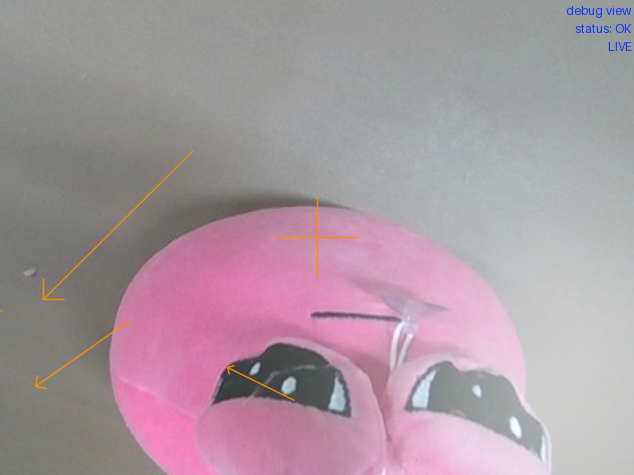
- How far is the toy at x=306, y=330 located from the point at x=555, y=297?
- 198 mm
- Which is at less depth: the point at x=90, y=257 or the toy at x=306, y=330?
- The toy at x=306, y=330
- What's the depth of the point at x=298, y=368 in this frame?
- 191 mm
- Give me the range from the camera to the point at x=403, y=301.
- 234 mm
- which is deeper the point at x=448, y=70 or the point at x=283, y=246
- The point at x=448, y=70
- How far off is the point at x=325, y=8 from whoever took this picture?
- 330 mm
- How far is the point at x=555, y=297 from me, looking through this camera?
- 361 mm
